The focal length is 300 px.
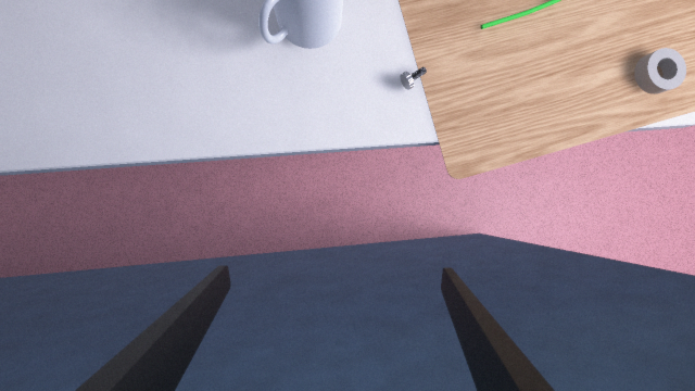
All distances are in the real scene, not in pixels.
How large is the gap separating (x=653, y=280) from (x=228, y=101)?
0.710m

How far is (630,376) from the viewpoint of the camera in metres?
0.258

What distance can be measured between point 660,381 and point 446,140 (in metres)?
0.316

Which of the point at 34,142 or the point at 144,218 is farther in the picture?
the point at 144,218

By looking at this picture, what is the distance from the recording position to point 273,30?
41.9 cm

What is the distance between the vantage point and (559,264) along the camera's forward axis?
2.078 feet

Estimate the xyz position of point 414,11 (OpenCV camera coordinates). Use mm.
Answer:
(95, -263, 433)

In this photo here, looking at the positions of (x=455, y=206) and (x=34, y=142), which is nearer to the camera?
(x=34, y=142)

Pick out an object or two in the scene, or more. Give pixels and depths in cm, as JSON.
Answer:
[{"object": "bolt", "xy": [408, 78], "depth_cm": 40.5}]

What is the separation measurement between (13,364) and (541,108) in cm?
77.9

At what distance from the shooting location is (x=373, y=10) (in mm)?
430

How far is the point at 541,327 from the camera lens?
0.360m

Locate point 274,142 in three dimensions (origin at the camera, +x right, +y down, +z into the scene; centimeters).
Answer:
(-10.0, -7.2, 41.5)

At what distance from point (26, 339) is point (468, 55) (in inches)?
30.74

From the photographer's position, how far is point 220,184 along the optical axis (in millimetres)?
1125

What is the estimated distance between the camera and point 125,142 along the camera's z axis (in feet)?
1.315

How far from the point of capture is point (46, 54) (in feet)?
1.300

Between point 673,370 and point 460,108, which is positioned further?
point 460,108
